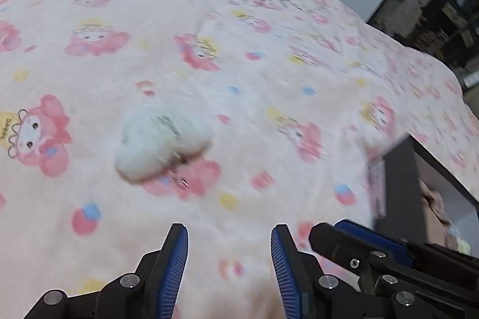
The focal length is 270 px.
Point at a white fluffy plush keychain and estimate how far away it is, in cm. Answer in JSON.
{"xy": [160, 137], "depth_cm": 23.9}
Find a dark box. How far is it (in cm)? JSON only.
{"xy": [397, 173], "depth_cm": 30.7}
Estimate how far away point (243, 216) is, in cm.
26.8
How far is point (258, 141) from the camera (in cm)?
33.1
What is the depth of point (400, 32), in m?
1.506
